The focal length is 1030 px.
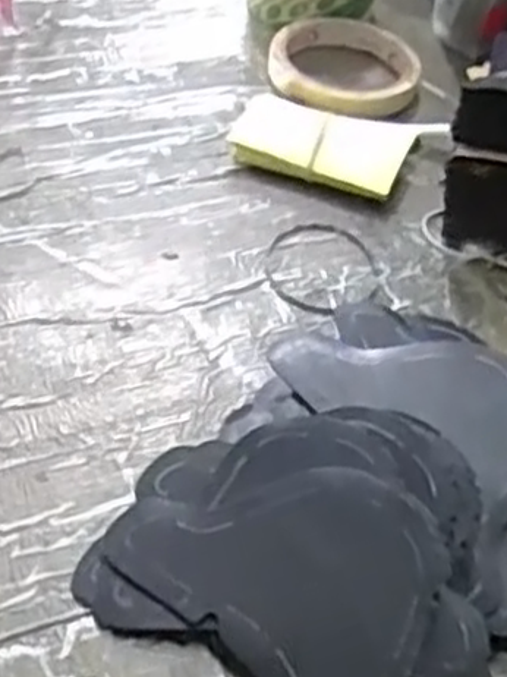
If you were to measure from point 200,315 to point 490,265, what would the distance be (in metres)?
0.153

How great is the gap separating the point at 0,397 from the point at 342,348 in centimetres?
14.7

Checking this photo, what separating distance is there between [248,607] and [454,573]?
76mm

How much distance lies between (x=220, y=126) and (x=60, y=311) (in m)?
0.174

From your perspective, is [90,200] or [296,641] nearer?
[296,641]

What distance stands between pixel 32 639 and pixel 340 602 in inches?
4.24

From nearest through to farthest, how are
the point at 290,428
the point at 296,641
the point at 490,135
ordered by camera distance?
1. the point at 296,641
2. the point at 290,428
3. the point at 490,135

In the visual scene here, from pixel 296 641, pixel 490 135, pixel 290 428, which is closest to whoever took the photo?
pixel 296 641

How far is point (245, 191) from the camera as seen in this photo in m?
0.553

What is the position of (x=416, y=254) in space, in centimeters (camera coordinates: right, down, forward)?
(8.4, -4.4, 53.1)

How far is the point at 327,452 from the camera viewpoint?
1.314ft

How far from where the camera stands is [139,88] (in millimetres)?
609

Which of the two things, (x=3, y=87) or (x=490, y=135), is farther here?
(x=3, y=87)

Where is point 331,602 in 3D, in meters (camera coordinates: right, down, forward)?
(0.027, 0.091, 0.370)

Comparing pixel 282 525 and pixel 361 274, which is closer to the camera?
pixel 282 525

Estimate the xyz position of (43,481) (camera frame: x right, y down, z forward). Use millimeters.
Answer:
(-84, 56, 417)

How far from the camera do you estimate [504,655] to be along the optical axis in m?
0.386

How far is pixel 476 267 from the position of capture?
0.527 metres

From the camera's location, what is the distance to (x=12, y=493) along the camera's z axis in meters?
0.411

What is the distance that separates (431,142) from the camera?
0.593 m

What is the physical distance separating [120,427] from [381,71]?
1.075ft

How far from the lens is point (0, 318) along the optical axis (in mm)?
470

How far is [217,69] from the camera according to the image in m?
0.635
